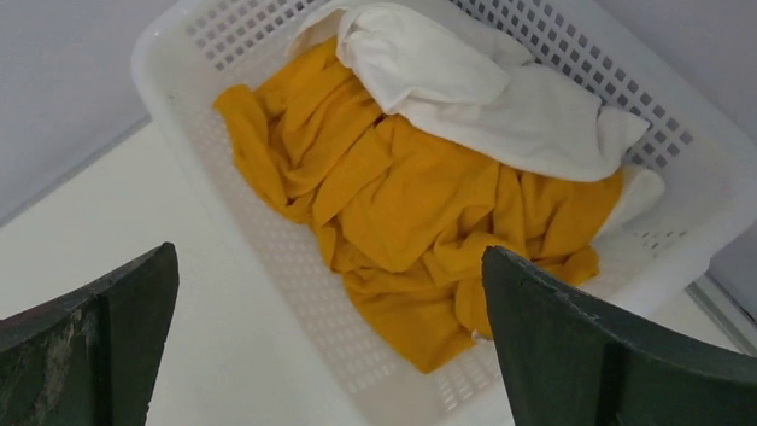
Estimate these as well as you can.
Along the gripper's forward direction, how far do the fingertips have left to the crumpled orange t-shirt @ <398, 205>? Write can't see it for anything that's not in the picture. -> Still 131 millimeters.
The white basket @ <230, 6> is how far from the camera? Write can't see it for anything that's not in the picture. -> It's about 399 millimeters away.
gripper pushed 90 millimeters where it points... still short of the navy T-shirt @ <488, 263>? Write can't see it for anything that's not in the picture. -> can't see it
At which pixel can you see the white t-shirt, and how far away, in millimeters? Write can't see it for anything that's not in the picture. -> <470, 91>, 338 millimeters
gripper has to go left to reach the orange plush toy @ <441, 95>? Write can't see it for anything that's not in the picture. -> can't see it
